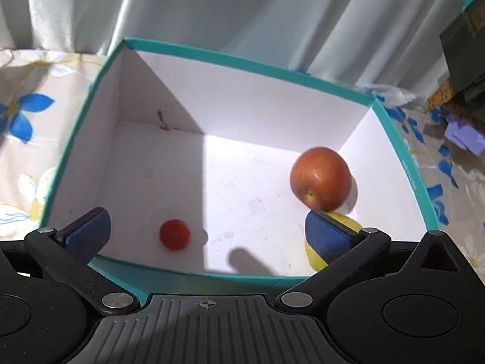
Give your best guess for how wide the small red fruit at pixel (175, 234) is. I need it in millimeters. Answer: 28 mm
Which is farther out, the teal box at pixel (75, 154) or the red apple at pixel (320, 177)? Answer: the red apple
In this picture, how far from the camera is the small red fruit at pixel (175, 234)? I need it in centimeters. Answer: 25.5 cm
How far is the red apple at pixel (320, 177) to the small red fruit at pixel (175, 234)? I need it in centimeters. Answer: 14.5 cm
